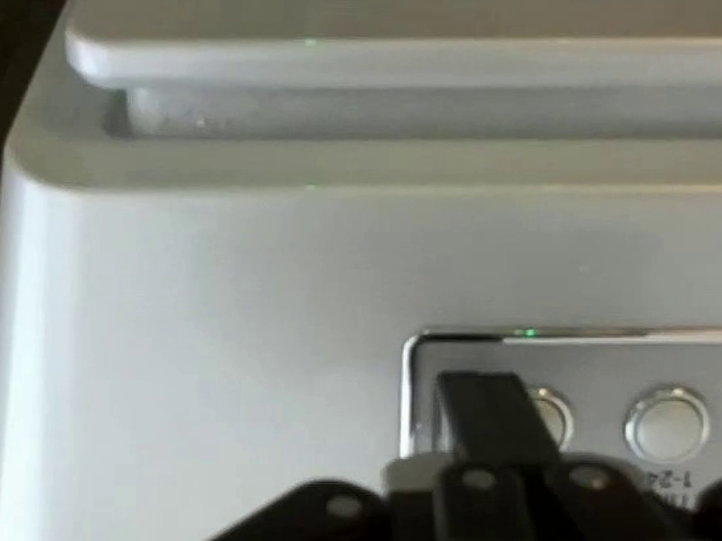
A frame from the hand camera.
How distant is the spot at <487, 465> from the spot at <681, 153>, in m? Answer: 0.078 metres
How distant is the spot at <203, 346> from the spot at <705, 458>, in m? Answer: 0.098 metres
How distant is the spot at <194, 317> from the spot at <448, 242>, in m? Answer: 0.048 metres
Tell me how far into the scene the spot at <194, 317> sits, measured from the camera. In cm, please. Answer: 17.5 centimetres
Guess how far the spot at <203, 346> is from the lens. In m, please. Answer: 0.176 metres
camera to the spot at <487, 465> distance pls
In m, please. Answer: 0.132 metres
